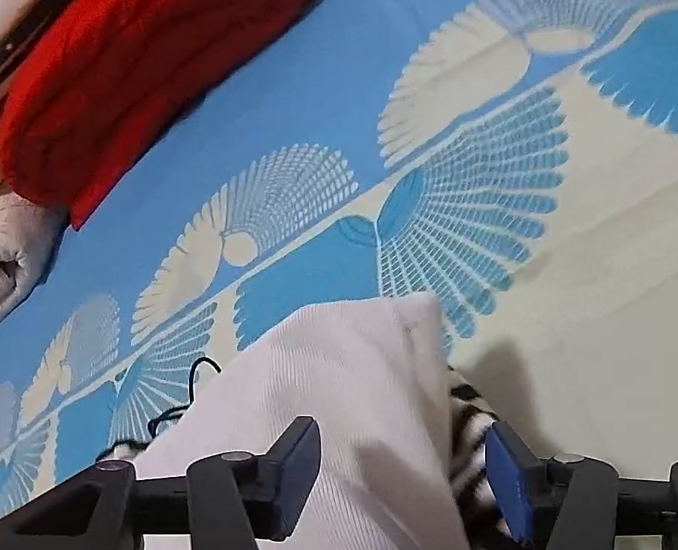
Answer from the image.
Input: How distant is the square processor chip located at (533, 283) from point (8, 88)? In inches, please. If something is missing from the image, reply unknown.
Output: unknown
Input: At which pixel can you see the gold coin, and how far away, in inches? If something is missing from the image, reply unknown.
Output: unknown
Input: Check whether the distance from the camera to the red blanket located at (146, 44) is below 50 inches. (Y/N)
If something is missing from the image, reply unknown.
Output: Y.
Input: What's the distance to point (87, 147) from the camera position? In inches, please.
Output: 31.8 inches.
